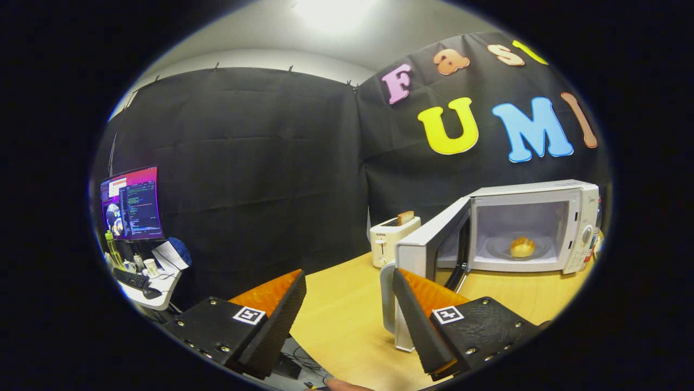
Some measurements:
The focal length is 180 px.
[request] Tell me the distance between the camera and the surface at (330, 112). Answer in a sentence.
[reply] I'd estimate 101.9 centimeters.
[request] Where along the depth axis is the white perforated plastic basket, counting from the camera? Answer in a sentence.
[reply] I can't answer that: there isn't a white perforated plastic basket in the photo.
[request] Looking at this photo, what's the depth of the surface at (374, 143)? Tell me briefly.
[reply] Roughly 107.5 centimeters.
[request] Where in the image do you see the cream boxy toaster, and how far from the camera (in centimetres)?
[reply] (391, 239), 52.4 centimeters
